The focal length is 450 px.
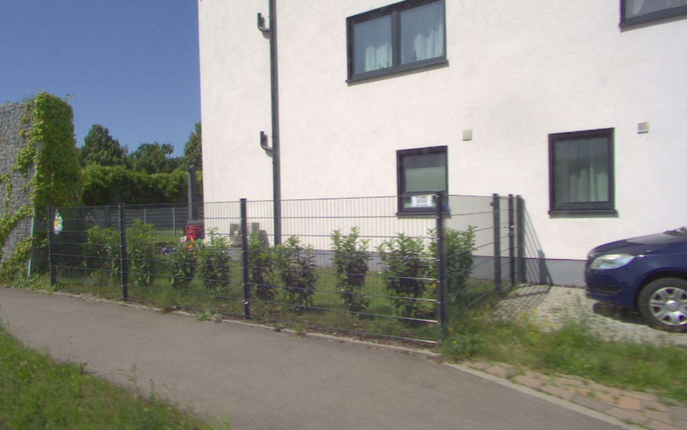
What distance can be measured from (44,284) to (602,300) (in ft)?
29.8

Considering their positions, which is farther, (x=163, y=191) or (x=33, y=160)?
(x=163, y=191)

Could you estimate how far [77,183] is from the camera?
30.4 feet

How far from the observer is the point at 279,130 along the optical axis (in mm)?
10755

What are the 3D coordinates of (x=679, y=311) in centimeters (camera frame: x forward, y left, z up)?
(496, -353, -97)

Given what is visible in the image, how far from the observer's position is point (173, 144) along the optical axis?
69602 millimetres

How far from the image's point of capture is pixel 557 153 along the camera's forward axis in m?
7.86

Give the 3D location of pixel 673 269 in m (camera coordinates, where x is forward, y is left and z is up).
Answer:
(4.94, -3.47, -0.55)

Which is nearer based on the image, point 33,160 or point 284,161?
point 33,160

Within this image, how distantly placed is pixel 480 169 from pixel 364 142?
2490 mm

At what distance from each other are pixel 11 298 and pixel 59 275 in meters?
1.14

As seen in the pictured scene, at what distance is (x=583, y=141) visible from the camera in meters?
7.73

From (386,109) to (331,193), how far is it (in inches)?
84.5

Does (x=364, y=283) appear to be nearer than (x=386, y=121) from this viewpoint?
Yes

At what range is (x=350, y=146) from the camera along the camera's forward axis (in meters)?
9.77

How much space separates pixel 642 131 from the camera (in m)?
7.14

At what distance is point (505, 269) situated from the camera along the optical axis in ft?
22.8

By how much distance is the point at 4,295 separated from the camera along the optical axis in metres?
7.42

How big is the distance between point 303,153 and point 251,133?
5.55 feet

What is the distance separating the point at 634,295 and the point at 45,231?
9.94 metres

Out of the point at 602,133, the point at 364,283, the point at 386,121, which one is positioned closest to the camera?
the point at 364,283

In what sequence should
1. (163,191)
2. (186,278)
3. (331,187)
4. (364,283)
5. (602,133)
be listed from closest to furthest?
(364,283) < (186,278) < (602,133) < (331,187) < (163,191)

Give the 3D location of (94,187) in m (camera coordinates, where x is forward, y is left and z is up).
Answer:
(27.62, 15.82, 1.70)
